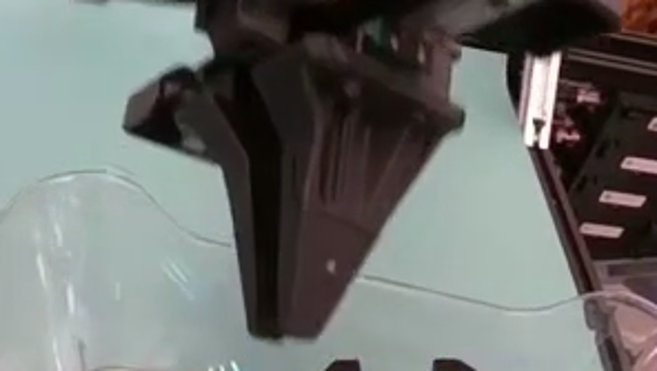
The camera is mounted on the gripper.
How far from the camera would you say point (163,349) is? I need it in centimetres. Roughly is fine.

34 centimetres.

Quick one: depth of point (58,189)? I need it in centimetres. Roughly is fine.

26 centimetres.

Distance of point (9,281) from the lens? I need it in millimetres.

249 millimetres.

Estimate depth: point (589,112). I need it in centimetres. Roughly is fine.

64 centimetres.

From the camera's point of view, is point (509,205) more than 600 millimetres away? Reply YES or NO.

NO.

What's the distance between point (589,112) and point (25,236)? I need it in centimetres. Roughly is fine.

52 centimetres.

